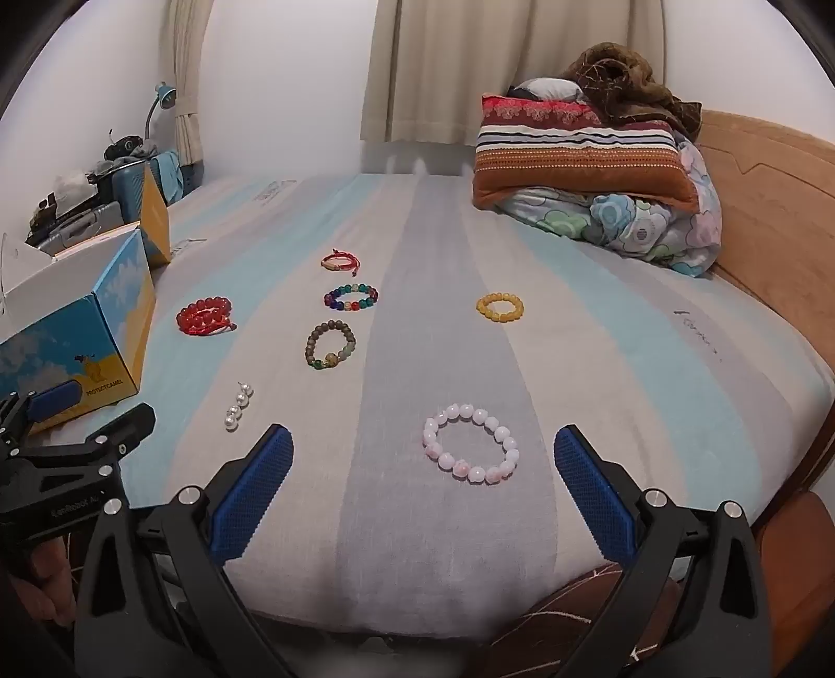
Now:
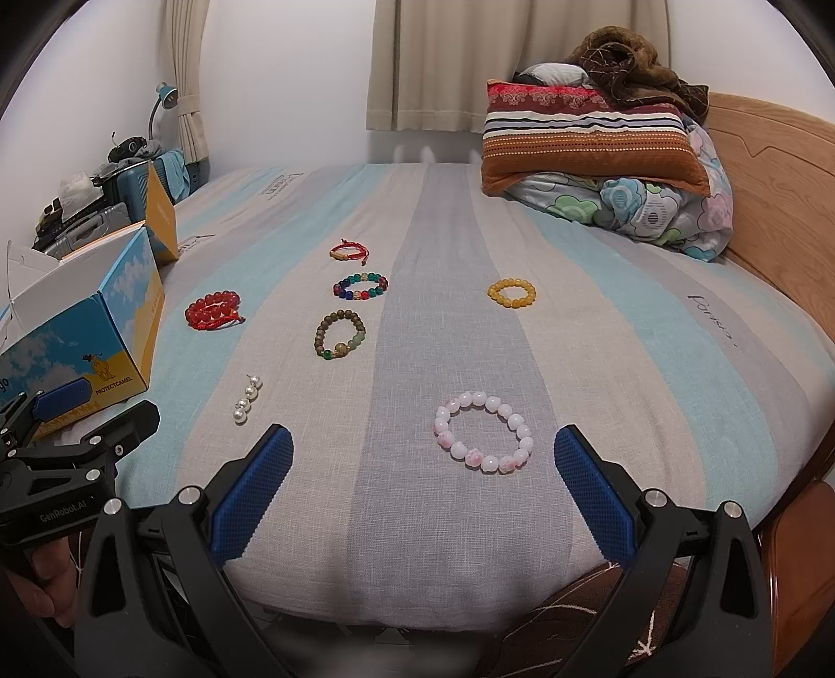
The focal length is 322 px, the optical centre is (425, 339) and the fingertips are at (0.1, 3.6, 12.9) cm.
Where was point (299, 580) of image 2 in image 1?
[288, 586]
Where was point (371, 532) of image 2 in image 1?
[360, 541]
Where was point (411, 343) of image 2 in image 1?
[400, 356]
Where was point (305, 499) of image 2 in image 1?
[295, 509]
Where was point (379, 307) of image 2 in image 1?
[369, 319]
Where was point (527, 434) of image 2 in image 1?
[513, 446]
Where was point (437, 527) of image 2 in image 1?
[424, 536]
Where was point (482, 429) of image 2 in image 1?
[470, 441]
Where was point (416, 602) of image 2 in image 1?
[404, 609]
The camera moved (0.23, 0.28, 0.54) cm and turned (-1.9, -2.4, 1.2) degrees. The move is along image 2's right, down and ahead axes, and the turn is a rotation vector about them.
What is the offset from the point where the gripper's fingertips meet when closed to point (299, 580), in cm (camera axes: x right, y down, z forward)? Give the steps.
In image 1: (288, 586)
Lens distortion: too large to triangulate
Depth ≈ 14.0 cm
Right of the camera ≈ -7.5 cm
Down from the camera ≈ 14.3 cm
From the fingertips = (right, down, depth) - fingertips = (-7.5, 14.3, 14.0) - (0.1, 3.6, 12.9) = (-7.6, 10.7, 1.1) cm
Would closing now pinch that exact spot? no
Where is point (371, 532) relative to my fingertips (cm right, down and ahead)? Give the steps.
In image 1: (360, 541)
Lens distortion: too large to triangulate
Depth ≈ 17.0 cm
Right of the camera ≈ -3.3 cm
Down from the camera ≈ 11.8 cm
From the fingertips = (right, down, depth) - fingertips = (-3.3, 11.8, 17.0) - (0.1, 3.6, 12.9) = (-3.4, 8.2, 4.1) cm
Would closing now pinch that exact spot? no
